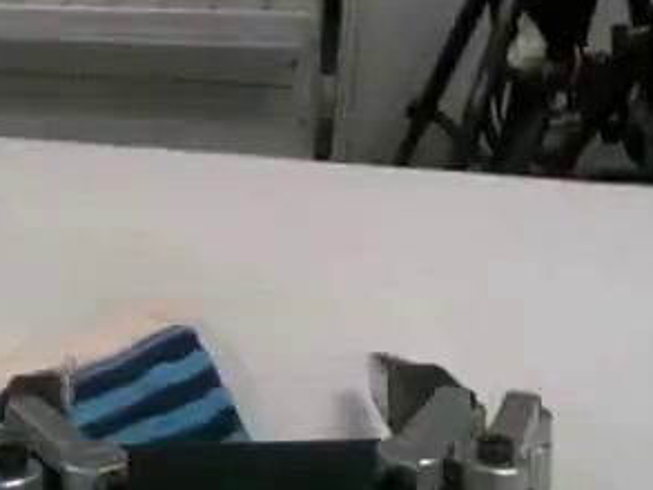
Can you tell if the surface at column 375, row 426 is closer to the camera than the surface at column 121, row 194? (yes/no)
Yes

How far do you reckon the surface at column 90, row 234 is from the surface at column 538, row 268? Give it in centimetres. Round it.
18

Taking depth into account, what's the distance between the surface at column 174, row 330 and the surface at column 121, row 194? Give it in centimetres. Round it.
10

the surface at column 535, row 379 or the surface at column 538, row 268 nearer to camera
surface at column 535, row 379

Identify whichever of the surface at column 90, row 234 and the surface at column 174, row 330 lies farther from the camera.
surface at column 90, row 234

What's the z-distance of the surface at column 315, row 402 from the camera? Give it in centimetres. Round it.
23

